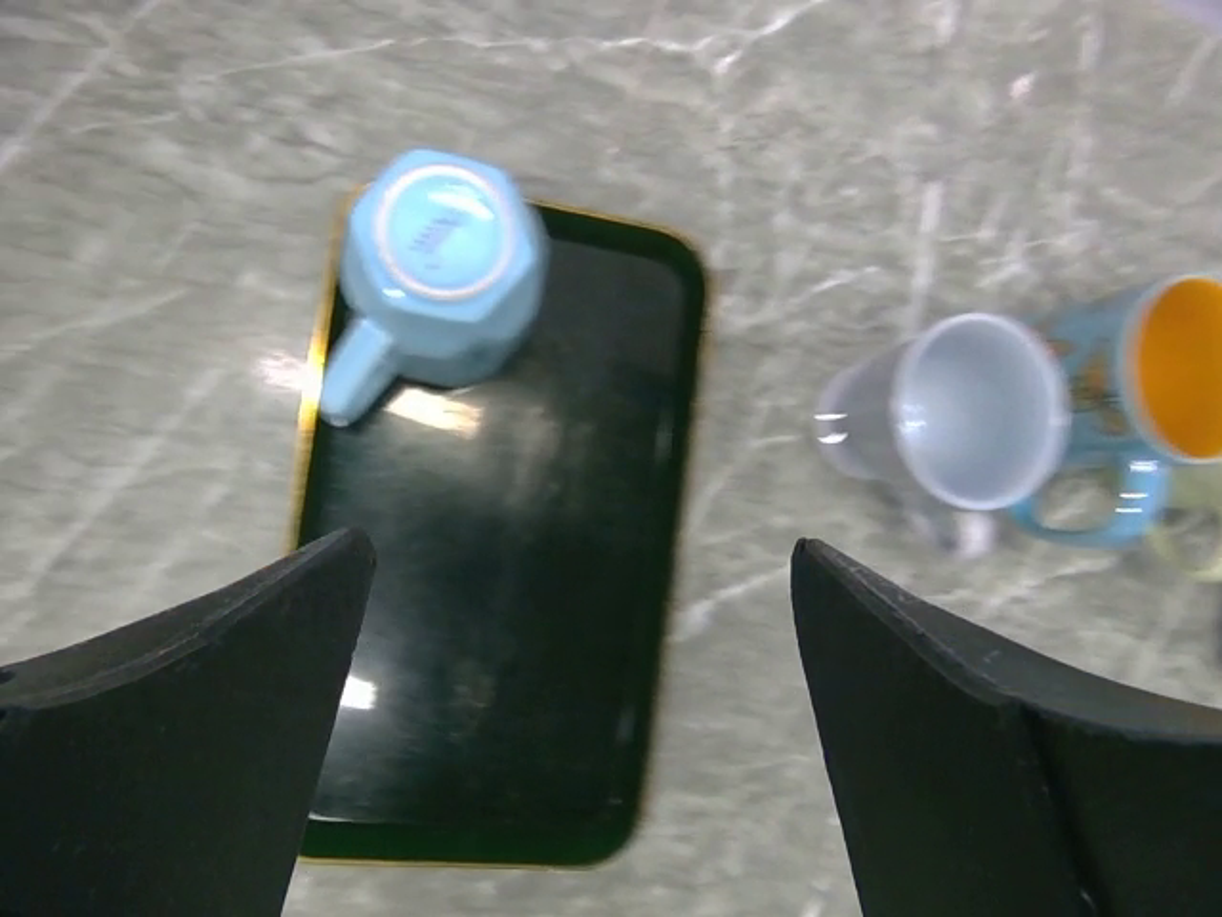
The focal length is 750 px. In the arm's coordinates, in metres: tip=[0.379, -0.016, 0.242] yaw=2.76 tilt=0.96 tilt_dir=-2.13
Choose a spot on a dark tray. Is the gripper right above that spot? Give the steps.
Dark tray: at (516, 497)
Going straight down, the gripper lands at: (486, 523)
Offset right in the image ≈ 0.014 m
Offset up in the image ≈ 0.013 m
Image right, in the arm's axes = (cos(yaw), sin(yaw)) = (cos(2.76), sin(2.76)) = (-0.928, 0.372)
Image up, in the arm's axes = (-sin(yaw), cos(yaw)) = (-0.372, -0.928)
Move = offset right · image right + offset up · image up = 0.014 · (-0.928, 0.372) + 0.013 · (-0.372, -0.928) = (-0.018, -0.007) m
New position = tip + move = (0.379, -0.016) + (-0.018, -0.007) = (0.361, -0.023) m
Distance to move = √((-0.018)² + (-0.007)²) = 0.019 m
Lined up (within 0.02 m)? 0.019 < 0.02, so yes
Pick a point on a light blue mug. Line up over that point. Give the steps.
Light blue mug: at (1131, 428)
Going straight down, the gripper lands at: (486, 523)
Offset right in the image ≈ 0.271 m
Offset up in the image ≈ 0.045 m
Image right, in the arm's axes = (cos(yaw), sin(yaw)) = (cos(2.76), sin(2.76)) = (-0.928, 0.372)
Image up, in the arm's axes = (-sin(yaw), cos(yaw)) = (-0.372, -0.928)
Move = offset right · image right + offset up · image up = 0.271 · (-0.928, 0.372) + 0.045 · (-0.372, -0.928) = (-0.268, 0.059) m
New position = tip + move = (0.379, -0.016) + (-0.268, 0.059) = (0.111, 0.043) m
Distance to move = √((-0.268)² + 0.059²) = 0.274 m
Lined up to begin with (within 0.02 m)? 0.274 ≥ 0.02, so no
